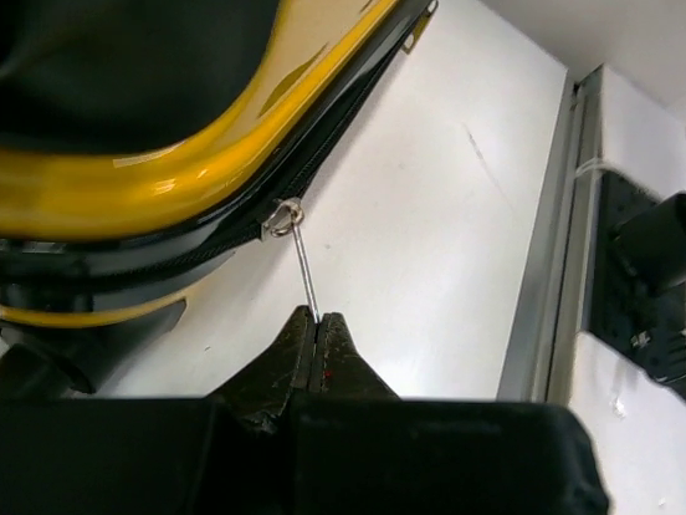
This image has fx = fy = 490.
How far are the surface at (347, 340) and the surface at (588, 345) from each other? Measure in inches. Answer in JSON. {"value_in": 11.3}
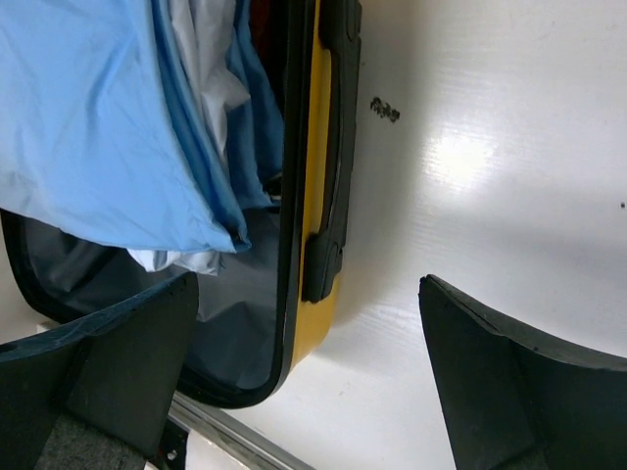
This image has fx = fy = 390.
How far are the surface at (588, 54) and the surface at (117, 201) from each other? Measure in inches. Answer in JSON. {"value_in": 13.2}
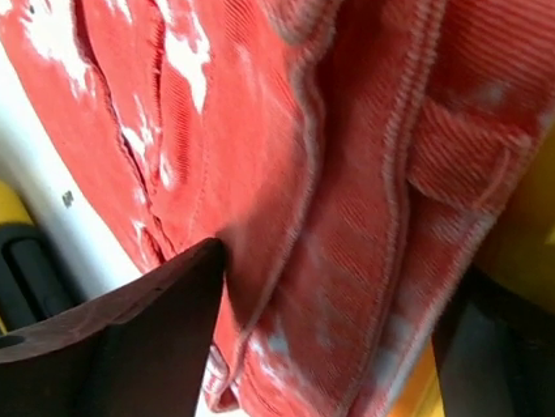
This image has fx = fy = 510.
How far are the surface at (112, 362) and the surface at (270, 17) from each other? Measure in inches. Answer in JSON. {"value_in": 2.3}
